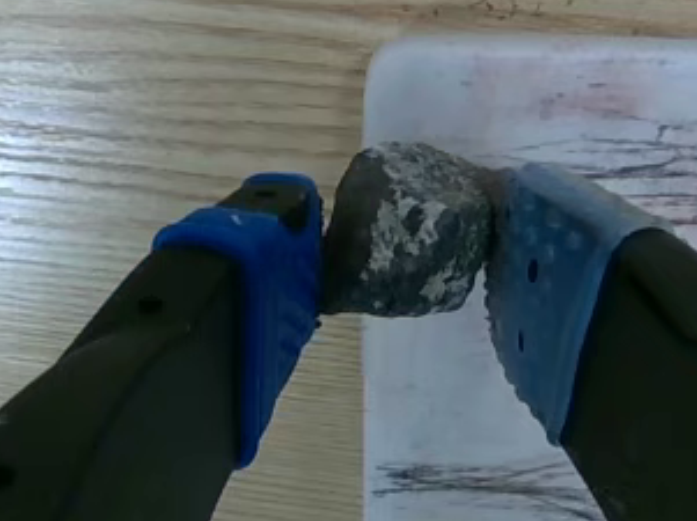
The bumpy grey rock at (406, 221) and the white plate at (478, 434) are 3.7 centimetres apart.
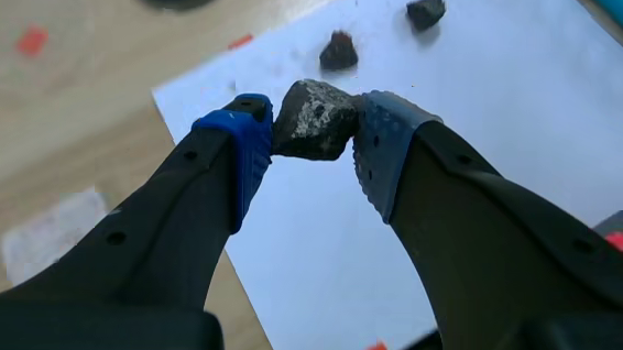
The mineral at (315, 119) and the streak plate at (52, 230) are 19.6 centimetres apart.
